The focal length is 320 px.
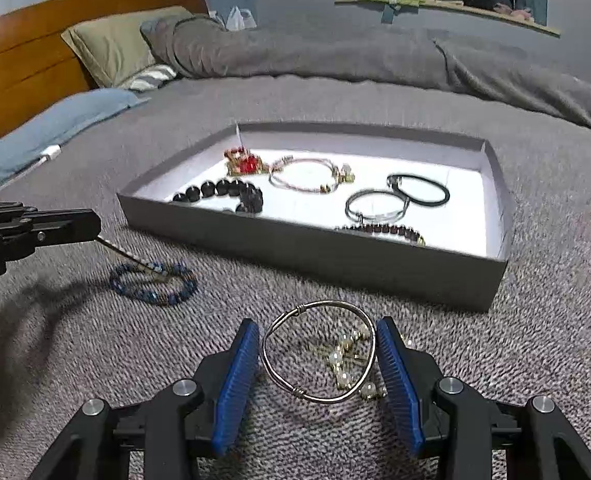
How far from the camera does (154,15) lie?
3.464ft

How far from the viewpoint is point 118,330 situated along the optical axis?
0.157 meters

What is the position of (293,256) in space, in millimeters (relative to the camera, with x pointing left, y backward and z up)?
(1, -182, -10)

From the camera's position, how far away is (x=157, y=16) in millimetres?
1038

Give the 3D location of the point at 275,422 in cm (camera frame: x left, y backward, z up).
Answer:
(0.9, -11.3, -7.4)

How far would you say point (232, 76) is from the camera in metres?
0.904

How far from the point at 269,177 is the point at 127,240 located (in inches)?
5.77

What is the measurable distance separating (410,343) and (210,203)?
0.698 feet

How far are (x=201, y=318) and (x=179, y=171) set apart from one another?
0.658ft

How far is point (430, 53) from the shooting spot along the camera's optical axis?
0.629 m

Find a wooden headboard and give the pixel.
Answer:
(35,46)

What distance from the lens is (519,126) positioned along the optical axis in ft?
1.376

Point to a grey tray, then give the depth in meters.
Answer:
(319, 252), 0.171 meters

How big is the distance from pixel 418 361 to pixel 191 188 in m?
0.252

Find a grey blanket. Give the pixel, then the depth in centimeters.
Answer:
(577, 324), 12.1 centimeters

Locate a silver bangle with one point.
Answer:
[319,350]

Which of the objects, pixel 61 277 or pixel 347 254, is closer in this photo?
pixel 347 254

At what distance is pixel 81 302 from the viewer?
17.7 centimetres

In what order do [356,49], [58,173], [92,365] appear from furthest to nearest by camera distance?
[356,49], [58,173], [92,365]

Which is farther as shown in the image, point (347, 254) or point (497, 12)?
point (497, 12)

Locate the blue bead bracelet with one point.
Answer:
(154,283)

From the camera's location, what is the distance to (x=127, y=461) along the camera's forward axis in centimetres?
6.2
